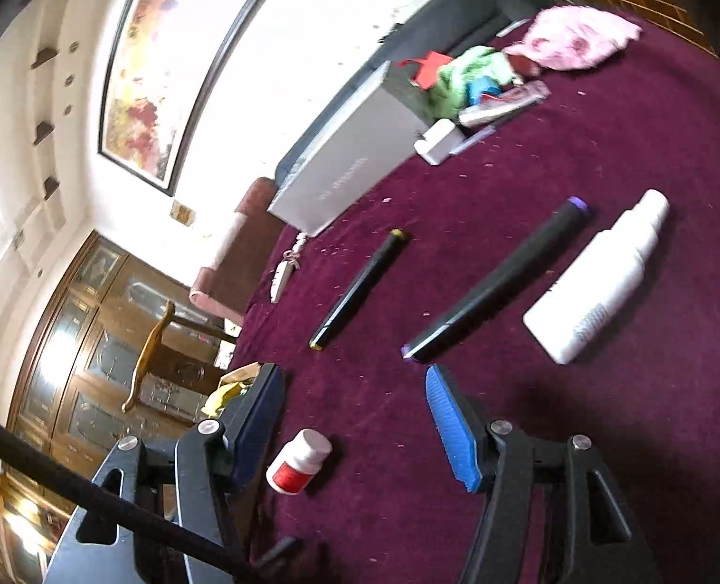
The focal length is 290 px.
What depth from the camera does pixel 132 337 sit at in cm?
231.4

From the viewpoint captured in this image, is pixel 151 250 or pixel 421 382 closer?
pixel 421 382

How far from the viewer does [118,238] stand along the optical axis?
254.2cm

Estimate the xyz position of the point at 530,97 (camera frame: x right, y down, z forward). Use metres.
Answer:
(0.161, -0.184, 0.194)

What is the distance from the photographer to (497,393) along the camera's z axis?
13.0 centimetres

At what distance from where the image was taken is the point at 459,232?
0.21m

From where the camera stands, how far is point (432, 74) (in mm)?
804

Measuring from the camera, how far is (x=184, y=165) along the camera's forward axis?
175.7 cm

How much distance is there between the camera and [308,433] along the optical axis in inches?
8.06

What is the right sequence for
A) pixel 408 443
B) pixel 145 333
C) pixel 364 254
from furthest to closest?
1. pixel 145 333
2. pixel 364 254
3. pixel 408 443

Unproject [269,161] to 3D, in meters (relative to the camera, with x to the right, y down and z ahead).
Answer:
(-0.590, -0.865, 1.724)

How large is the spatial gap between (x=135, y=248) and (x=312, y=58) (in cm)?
290.7

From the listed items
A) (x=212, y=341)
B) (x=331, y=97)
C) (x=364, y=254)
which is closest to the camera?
(x=364, y=254)

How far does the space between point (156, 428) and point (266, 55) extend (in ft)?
10.36

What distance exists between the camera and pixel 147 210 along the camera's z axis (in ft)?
7.08

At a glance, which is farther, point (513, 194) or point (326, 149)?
point (326, 149)

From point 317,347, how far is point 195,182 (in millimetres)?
2210

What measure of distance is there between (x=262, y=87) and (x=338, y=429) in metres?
1.75

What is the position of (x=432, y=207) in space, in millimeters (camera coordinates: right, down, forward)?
(68, -78, 258)

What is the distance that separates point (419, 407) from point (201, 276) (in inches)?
56.89

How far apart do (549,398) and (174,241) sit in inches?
123.09

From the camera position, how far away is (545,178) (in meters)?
0.16

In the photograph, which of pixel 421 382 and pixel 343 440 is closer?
pixel 421 382
